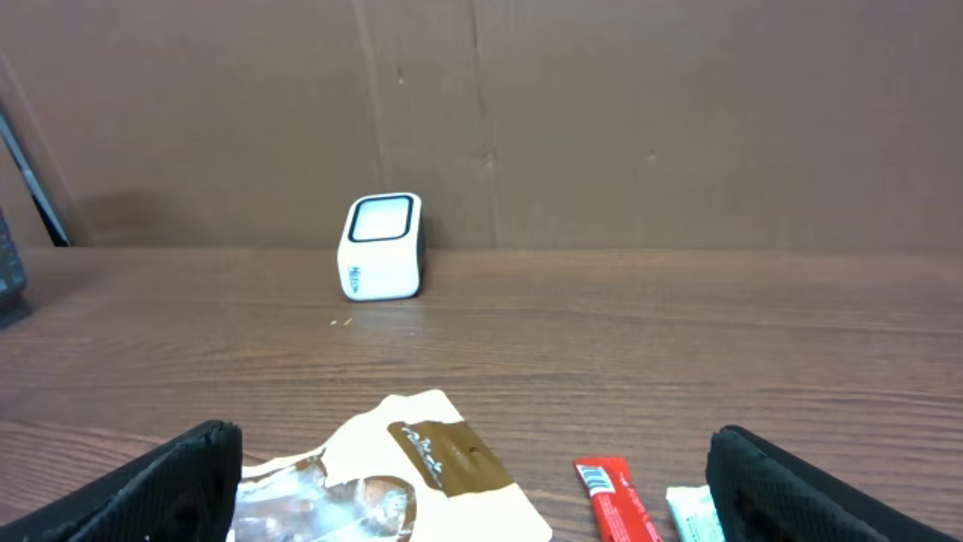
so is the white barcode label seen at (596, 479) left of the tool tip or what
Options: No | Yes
No
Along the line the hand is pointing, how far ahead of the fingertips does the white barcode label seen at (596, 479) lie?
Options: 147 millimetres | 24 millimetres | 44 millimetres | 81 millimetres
147 millimetres
